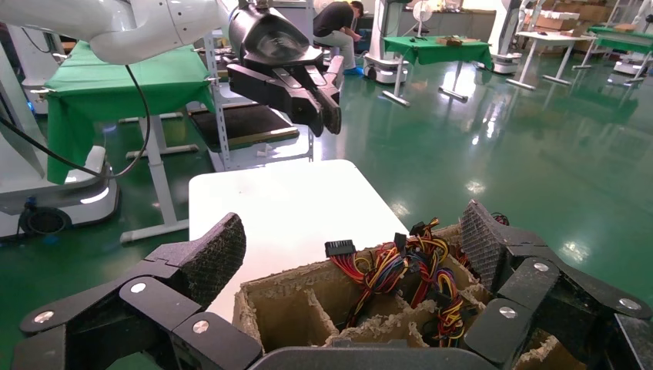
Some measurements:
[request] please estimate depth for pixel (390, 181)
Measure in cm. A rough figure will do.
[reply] around 244 centimetres
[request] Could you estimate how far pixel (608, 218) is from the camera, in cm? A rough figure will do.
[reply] around 223 centimetres
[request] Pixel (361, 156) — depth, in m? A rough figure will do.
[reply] around 2.72 metres
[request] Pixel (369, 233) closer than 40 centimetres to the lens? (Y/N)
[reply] N
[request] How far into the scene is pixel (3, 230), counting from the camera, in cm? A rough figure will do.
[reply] around 163 centimetres
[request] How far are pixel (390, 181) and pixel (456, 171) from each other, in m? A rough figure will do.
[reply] around 0.58 metres
